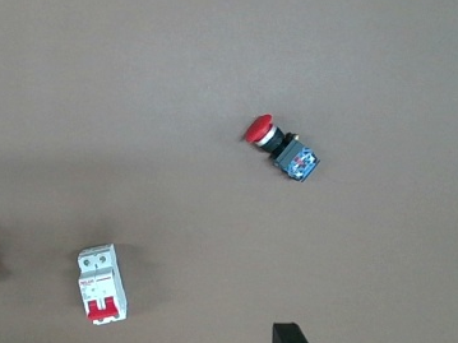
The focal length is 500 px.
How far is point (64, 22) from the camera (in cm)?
54.6
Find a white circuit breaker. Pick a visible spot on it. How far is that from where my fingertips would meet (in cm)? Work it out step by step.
Where the fingertips would meet: at (127, 333), depth ~ 16.4 cm
White circuit breaker: at (101, 284), depth ~ 50.6 cm
Ahead = object depth - fingertip depth = 50.6 - 16.4 = 34.2 cm
Right of the fingertips ~ -4.9 cm
Down from the fingertips ~ 7.5 cm
Straight-line distance = sqrt(ahead**2 + right**2 + down**2) = sqrt(34.2**2 + (-4.9)**2 + 7.5**2) = 35.4 cm
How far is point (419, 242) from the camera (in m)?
0.572
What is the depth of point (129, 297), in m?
0.572
